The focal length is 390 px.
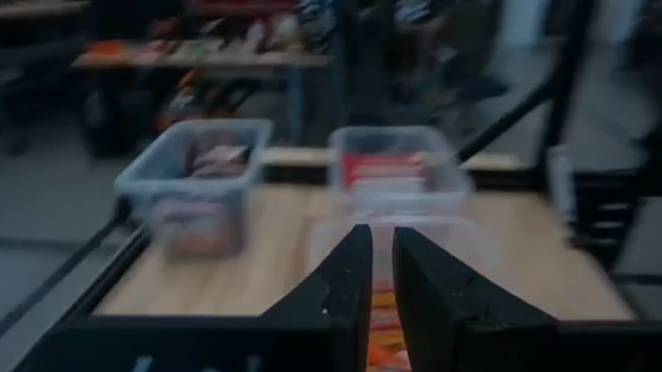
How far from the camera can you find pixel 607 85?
453.1 centimetres

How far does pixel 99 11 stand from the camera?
3843mm

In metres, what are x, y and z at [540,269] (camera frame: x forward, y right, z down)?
(0.591, 0.329, 0.132)

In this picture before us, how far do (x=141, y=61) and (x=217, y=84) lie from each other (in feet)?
1.793

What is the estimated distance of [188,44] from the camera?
3186 millimetres

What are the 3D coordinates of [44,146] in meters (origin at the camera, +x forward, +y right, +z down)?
(3.273, -2.338, -0.325)

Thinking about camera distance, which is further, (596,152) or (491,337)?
(596,152)

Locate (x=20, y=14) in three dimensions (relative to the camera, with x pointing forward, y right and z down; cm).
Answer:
(322.3, -250.1, -138.6)

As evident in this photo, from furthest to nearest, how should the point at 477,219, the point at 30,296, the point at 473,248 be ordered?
the point at 30,296 > the point at 477,219 > the point at 473,248

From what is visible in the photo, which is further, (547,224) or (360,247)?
(547,224)

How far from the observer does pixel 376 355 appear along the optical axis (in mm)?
459

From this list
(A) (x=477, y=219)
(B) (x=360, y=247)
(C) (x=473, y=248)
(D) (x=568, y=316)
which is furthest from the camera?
(A) (x=477, y=219)

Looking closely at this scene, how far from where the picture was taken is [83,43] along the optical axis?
3.514m

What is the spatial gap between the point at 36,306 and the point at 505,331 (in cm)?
216.6

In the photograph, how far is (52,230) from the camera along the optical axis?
2236 millimetres

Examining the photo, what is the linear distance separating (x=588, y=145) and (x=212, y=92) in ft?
9.781

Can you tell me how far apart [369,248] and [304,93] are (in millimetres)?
3397

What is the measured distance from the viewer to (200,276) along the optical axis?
1.948 feet

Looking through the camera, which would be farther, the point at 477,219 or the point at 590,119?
the point at 590,119

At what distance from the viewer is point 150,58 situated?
9.450ft

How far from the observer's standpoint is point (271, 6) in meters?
4.004

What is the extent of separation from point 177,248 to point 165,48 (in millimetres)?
2954

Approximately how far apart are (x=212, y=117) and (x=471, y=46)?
252.7 centimetres
